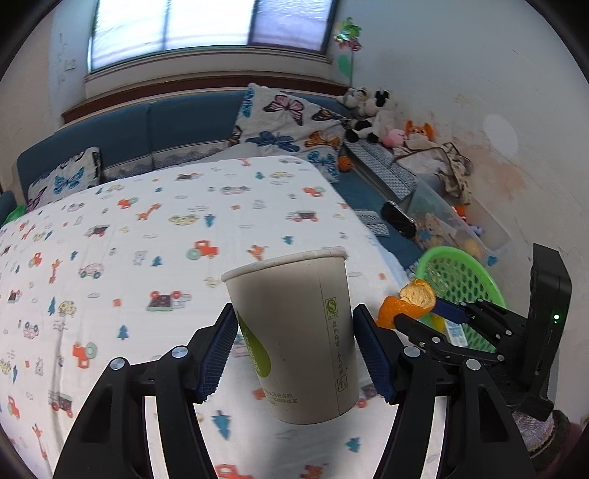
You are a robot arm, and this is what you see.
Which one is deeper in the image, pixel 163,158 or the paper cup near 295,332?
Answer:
Pixel 163,158.
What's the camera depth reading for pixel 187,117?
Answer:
35.4 inches.
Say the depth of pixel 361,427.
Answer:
6.9 inches.
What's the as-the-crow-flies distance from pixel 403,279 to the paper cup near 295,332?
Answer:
11.3 inches.
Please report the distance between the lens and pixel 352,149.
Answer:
45.8 inches.
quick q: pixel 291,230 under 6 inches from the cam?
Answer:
No.
